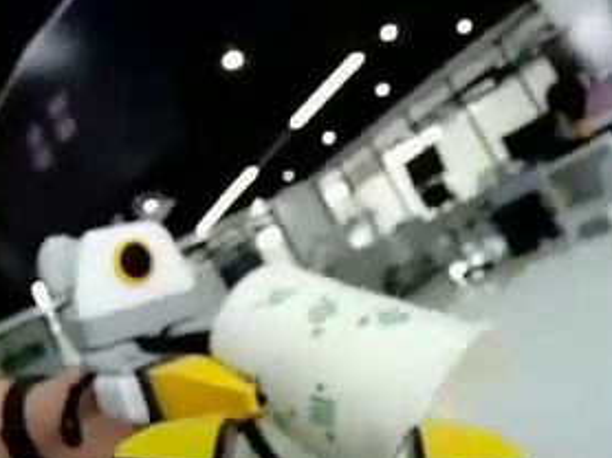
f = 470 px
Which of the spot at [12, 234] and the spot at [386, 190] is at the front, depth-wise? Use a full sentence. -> Looking at the spot at [12, 234] and the spot at [386, 190], the camera sits closer to the spot at [12, 234].
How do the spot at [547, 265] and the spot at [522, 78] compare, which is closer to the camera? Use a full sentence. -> Checking the spot at [547, 265] against the spot at [522, 78], the one with less depth is the spot at [547, 265].
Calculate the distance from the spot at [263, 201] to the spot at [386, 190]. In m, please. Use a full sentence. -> The spot at [386, 190] lies at a distance from the spot at [263, 201] of about 1.56 m.
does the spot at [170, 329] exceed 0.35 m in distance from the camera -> no
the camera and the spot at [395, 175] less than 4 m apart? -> no
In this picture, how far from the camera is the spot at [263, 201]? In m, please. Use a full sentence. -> The camera sees the spot at [263, 201] at a depth of 5.96 m.
